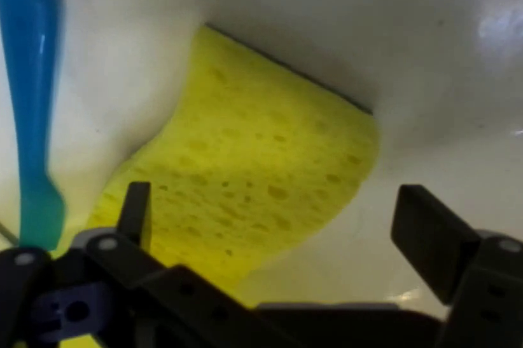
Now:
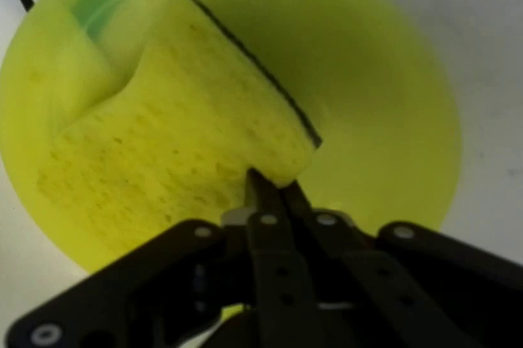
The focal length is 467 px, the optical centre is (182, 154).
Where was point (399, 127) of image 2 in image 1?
hidden
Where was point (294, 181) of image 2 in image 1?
on the gripper
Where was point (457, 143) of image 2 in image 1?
hidden
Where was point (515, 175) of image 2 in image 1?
out of view
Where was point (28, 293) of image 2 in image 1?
out of view
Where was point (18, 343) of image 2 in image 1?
on the gripper
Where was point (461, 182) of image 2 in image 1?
out of view
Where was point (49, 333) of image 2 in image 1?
on the gripper
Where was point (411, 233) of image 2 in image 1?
on the gripper
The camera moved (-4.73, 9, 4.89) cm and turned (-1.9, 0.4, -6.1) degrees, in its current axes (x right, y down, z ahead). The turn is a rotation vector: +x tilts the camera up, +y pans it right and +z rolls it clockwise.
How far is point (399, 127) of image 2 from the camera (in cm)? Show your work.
Same point in image 1: hidden, so can't triangulate
Estimated depth ≈ 18.4 cm
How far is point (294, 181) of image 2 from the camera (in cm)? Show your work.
Same point in image 1: it moves with the camera, so can't triangulate
Estimated depth ≈ 15.6 cm
